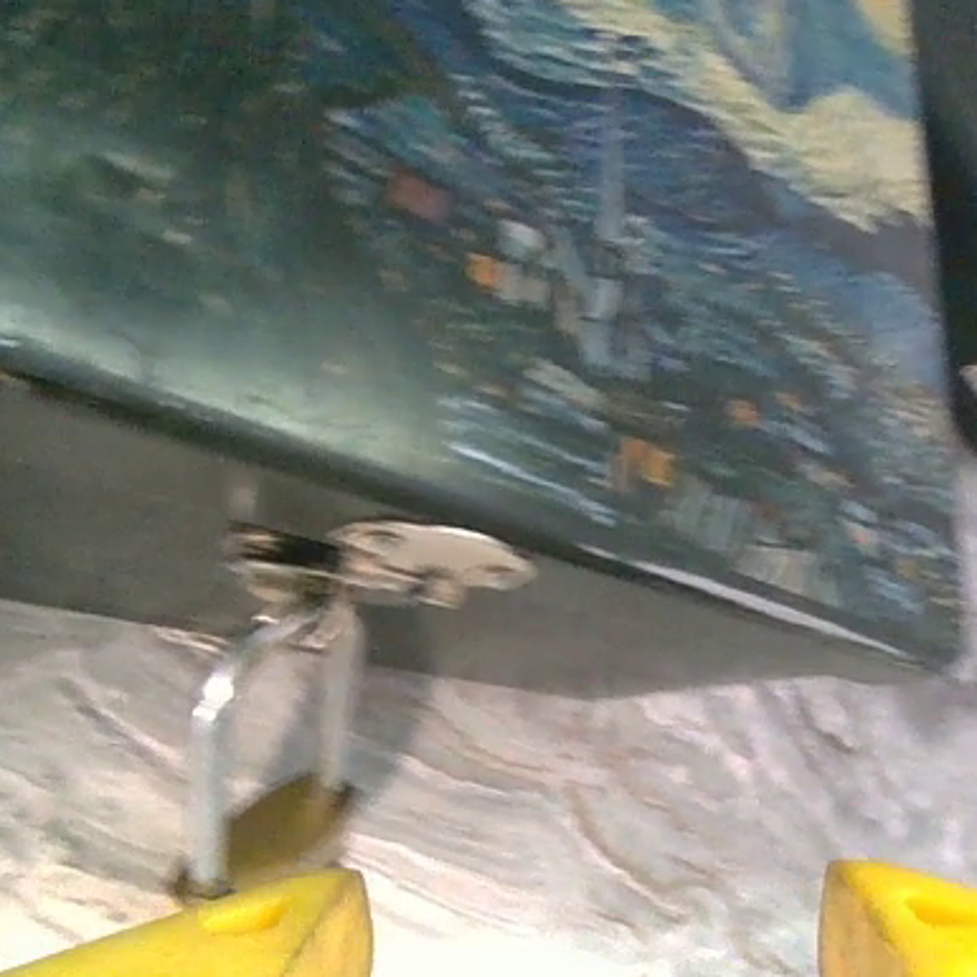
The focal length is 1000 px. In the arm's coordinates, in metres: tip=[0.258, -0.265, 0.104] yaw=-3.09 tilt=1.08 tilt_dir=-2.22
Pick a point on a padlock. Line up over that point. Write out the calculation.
Padlock: pixel (280, 810)
Going straight down, the gripper lands at: (134, 890)
Offset right in the image ≈ 0.010 m
Offset up in the image ≈ 0.011 m
Image right, in the arm's axes = (cos(yaw), sin(yaw)) = (cos(-3.09), sin(-3.09)) = (-0.999, -0.052)
Image up, in the arm's axes = (-sin(yaw), cos(yaw)) = (0.052, -0.999)
Move = offset right · image right + offset up · image up = 0.010 · (-0.999, -0.052) + 0.011 · (0.052, -0.999) = (-0.009, -0.012) m
Target = tip + move = (0.258, -0.265) + (-0.009, -0.012) = (0.249, -0.277) m
Length of the move = √((-0.009)² + (-0.012)²) = 0.015 m
Lined up before moving (within 0.02 m)? 0.015 < 0.02, so yes
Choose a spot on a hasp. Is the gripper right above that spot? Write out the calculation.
Hasp: pixel (384, 549)
Going straight down, the gripper lands at: (134, 890)
Offset right in the image ≈ -0.016 m (measured parallel to the ground, though from here the point appears right of the landing spot)
Offset up in the image ≈ 0.035 m
Image right, in the arm's axes = (cos(yaw), sin(yaw)) = (cos(-3.09), sin(-3.09)) = (-0.999, -0.052)
Image up, in the arm's axes = (-sin(yaw), cos(yaw)) = (0.052, -0.999)
Move = offset right · image right + offset up · image up = -0.016 · (-0.999, -0.052) + 0.035 · (0.052, -0.999) = (0.018, -0.034) m
Target = tip + move = (0.258, -0.265) + (0.018, -0.034) = (0.276, -0.299) m
Length of the move = √(0.018² + (-0.034)²) = 0.038 m
Lined up (within 0.02 m)? 0.038 ≥ 0.02, so no
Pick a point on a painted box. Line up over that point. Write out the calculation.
Painted box: pixel (513, 239)
Going straight down, the gripper lands at: (134, 890)
Offset right in the image ≈ -0.009 m (measured parallel to the ground, though from here the point appears right of the landing spot)
Offset up in the image ≈ 0.070 m
Image right, in the arm's axes = (cos(yaw), sin(yaw)) = (cos(-3.09), sin(-3.09)) = (-0.999, -0.052)
Image up, in the arm's axes = (-sin(yaw), cos(yaw)) = (0.052, -0.999)
Move = offset right · image right + offset up · image up = -0.009 · (-0.999, -0.052) + 0.070 · (0.052, -0.999) = (0.013, -0.069) m
Target = tip + move = (0.258, -0.265) + (0.013, -0.069) = (0.271, -0.334) m
Length of the move = √(0.013² + (-0.069)²) = 0.070 m
Lined up before moving (within 0.02 m)? 0.070 ≥ 0.02, so no
